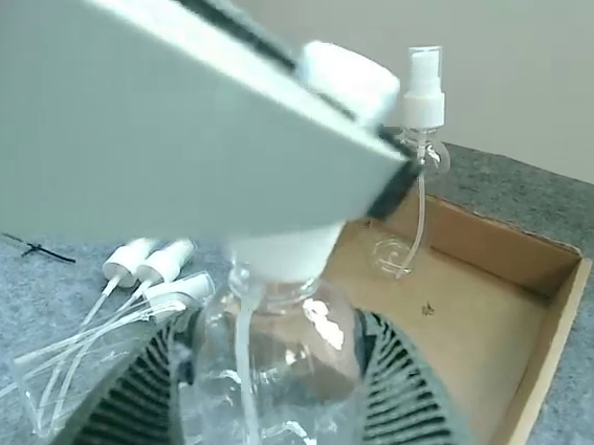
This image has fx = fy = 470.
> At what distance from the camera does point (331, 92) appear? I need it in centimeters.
About 9.1 centimeters
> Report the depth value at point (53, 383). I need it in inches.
About 9.9 inches
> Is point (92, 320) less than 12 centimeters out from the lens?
No
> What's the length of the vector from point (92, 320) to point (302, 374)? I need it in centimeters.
About 22.0 centimeters
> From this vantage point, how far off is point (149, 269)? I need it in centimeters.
About 29.8 centimeters
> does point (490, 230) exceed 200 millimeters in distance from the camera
Yes
